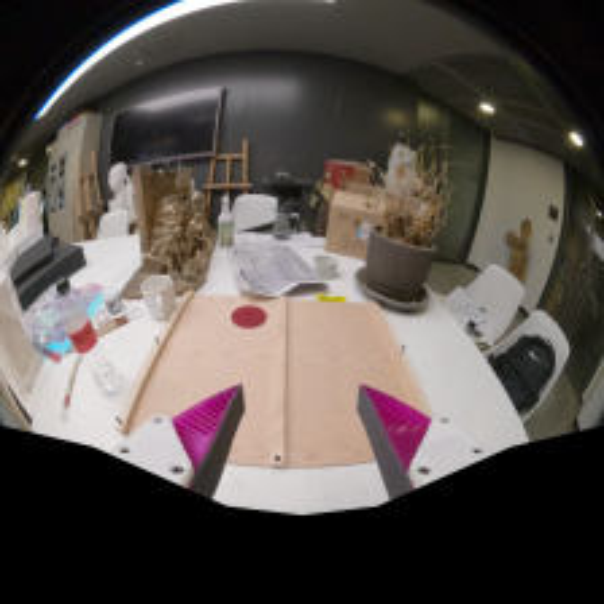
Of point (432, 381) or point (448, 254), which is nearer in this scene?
point (432, 381)

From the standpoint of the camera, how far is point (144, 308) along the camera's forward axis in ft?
1.81

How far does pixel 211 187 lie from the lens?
2106 millimetres

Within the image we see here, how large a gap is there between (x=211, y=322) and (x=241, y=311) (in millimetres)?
85

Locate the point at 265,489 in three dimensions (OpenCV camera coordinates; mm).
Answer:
(-53, 266, 247)

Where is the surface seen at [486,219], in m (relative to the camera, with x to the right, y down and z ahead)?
(3.178, -1.404, 2.939)

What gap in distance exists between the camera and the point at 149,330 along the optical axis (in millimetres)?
488

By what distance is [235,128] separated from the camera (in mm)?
1866

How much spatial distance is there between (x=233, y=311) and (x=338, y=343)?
0.906 feet

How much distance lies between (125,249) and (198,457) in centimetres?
123.1

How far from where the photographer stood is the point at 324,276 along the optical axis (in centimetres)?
79.1

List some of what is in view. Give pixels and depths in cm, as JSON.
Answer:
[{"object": "cluttered white table", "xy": [459, 384], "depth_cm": 43.3}, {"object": "brown mat", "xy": [284, 365], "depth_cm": 44.0}]

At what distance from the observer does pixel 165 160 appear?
5.962ft

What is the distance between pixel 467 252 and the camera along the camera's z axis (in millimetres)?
3294

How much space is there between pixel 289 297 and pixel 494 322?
1.23 meters

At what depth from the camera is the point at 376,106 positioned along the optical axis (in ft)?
6.04

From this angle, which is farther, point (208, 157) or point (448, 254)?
point (448, 254)

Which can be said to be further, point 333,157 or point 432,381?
point 333,157
